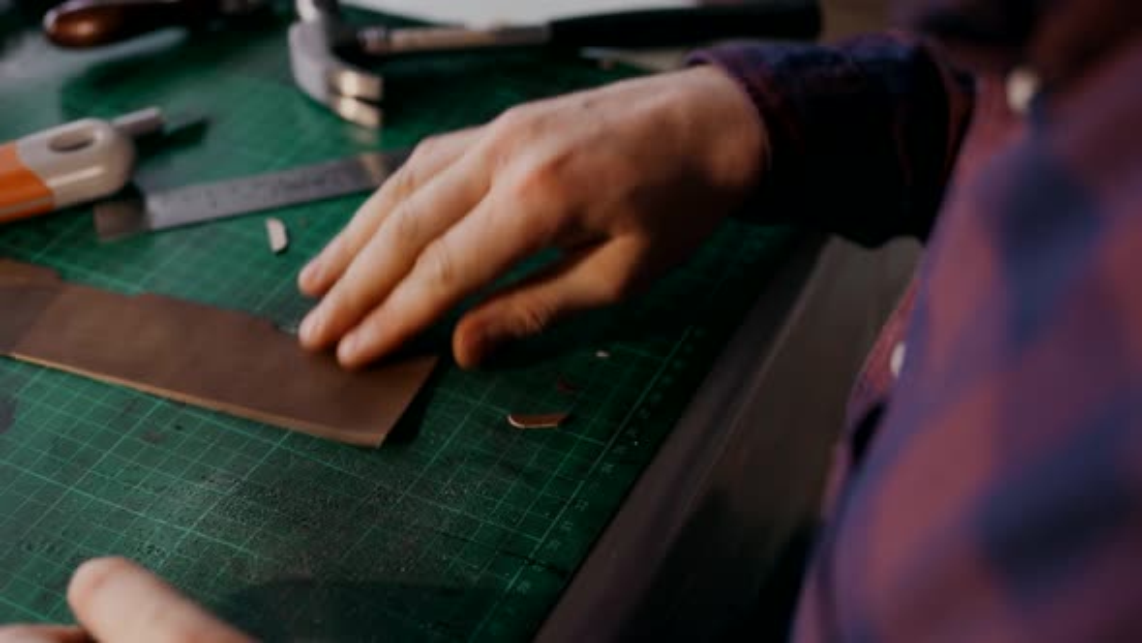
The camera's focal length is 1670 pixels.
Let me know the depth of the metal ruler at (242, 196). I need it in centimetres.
63.3
